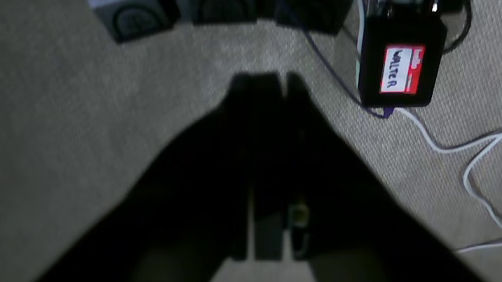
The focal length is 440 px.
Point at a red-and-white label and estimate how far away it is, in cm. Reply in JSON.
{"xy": [402, 66], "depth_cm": 57.8}
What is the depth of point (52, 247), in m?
1.019
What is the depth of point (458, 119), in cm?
74.0
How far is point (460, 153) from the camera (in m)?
0.786
